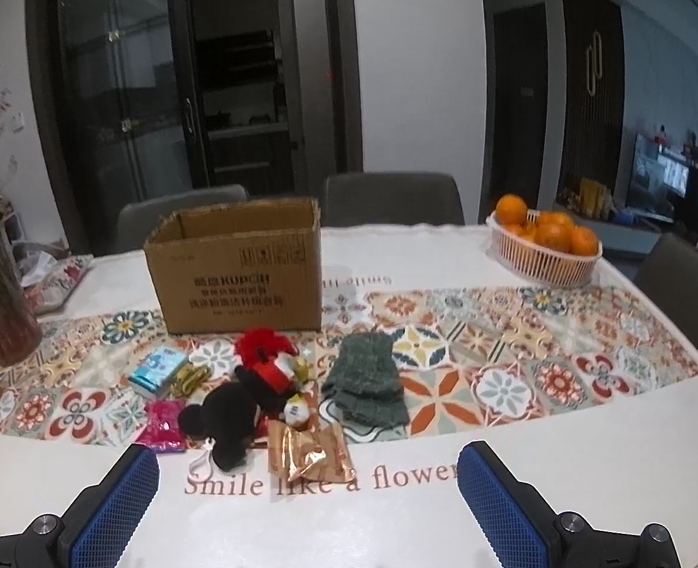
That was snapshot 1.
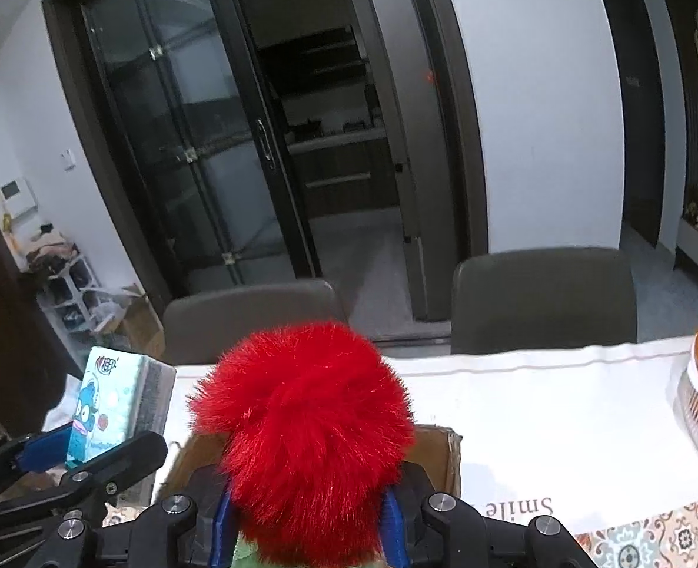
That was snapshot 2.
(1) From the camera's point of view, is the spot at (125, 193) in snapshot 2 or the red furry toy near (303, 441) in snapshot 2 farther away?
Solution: The spot at (125, 193) in snapshot 2.
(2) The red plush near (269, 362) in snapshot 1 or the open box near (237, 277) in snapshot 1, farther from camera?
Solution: The open box.
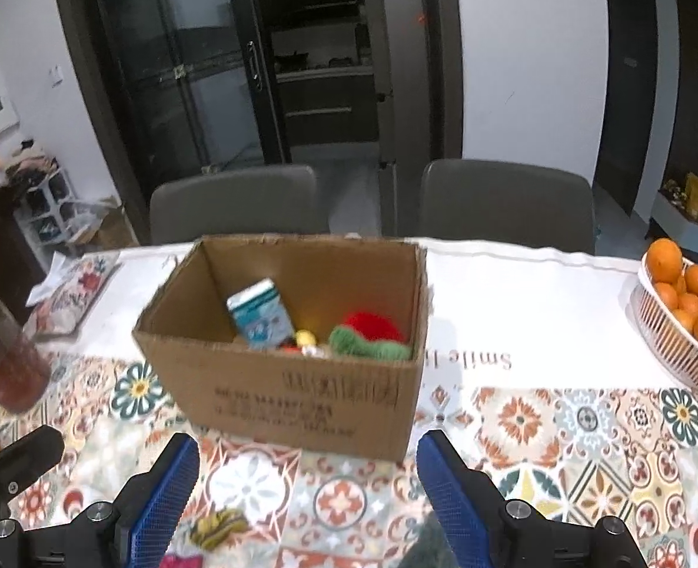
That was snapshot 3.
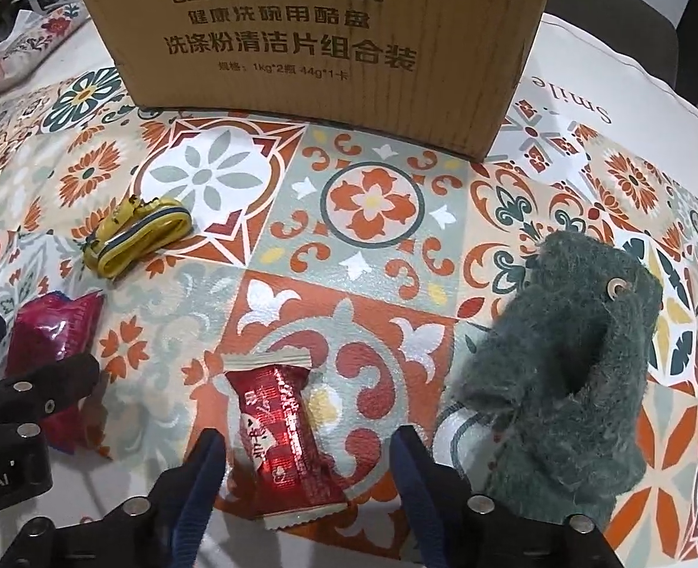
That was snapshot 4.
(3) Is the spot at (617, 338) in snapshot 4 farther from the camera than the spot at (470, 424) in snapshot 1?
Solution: No.
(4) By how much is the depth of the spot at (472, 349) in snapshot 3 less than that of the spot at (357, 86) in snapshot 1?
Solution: 98.8 cm.
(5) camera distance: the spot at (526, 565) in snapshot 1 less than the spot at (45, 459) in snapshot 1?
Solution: Yes.
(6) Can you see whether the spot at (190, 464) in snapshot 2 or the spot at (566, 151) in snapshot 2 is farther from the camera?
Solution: The spot at (566, 151) in snapshot 2.
